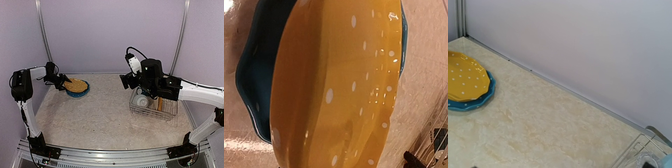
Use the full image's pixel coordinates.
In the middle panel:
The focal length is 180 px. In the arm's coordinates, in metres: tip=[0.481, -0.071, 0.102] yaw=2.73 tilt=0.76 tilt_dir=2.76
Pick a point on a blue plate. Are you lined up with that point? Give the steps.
Blue plate: pixel (255, 81)
Going straight down, the gripper lands at: (282, 103)
Offset right in the image: about -0.023 m
Offset up in the image: about 0.038 m
Image right, in the arm's axes = (cos(yaw), sin(yaw)) = (cos(2.73), sin(2.73)) = (-0.916, 0.400)
Image up, in the arm's axes = (-sin(yaw), cos(yaw)) = (-0.400, -0.916)
Move = offset right * image right + offset up * image up = -0.023 * (-0.916, 0.400) + 0.038 * (-0.400, -0.916) = (0.006, -0.044) m
Goal = tip + move = (0.481, -0.071) + (0.006, -0.044) = (0.487, -0.115) m
Distance to move = sqrt(0.006^2 + (-0.044)^2) = 0.044 m
Lined up (within 0.02 m)? 0.044 >= 0.02, so no
